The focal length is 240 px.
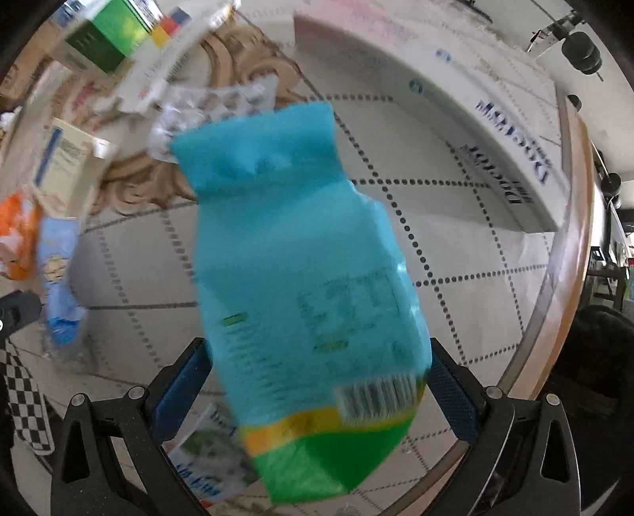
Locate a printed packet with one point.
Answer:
(206,456)

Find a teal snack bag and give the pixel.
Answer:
(300, 278)

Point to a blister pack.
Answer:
[222, 103]

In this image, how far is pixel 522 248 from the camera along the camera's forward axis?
0.213 m

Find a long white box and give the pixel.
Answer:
[455, 99]
